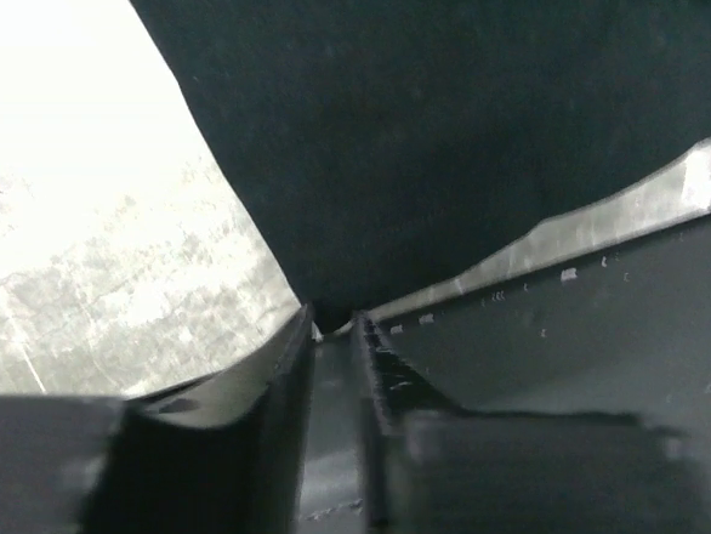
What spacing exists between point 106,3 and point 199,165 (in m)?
0.05

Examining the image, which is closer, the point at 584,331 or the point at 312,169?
the point at 312,169

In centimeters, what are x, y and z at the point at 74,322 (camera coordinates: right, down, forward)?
(-9.7, 1.9, 16.3)

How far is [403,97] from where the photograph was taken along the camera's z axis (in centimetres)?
14.4

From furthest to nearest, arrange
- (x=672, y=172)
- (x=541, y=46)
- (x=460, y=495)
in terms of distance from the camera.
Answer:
(x=672, y=172) > (x=541, y=46) > (x=460, y=495)

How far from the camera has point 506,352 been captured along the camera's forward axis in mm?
173

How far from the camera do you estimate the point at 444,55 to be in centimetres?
14.0

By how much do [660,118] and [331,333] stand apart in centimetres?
12.9

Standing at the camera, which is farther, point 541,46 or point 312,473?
point 312,473

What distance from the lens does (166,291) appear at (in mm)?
162

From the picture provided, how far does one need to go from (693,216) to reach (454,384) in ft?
0.44

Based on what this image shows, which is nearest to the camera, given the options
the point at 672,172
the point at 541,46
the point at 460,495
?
the point at 460,495

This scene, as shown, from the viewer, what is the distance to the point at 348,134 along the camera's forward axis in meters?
0.15

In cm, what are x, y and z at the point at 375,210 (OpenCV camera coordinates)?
(0.7, -1.9, 15.6)

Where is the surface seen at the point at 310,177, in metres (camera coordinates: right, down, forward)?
(-0.015, -0.029, 0.152)

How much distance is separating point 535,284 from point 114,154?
0.15 meters

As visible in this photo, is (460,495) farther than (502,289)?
No

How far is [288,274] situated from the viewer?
163mm

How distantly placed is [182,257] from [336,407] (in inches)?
3.00

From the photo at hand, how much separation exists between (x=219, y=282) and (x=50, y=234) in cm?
5.7

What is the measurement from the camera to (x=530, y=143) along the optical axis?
0.15 m

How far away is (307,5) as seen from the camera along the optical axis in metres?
0.14

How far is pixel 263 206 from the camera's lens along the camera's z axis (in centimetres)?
15.5
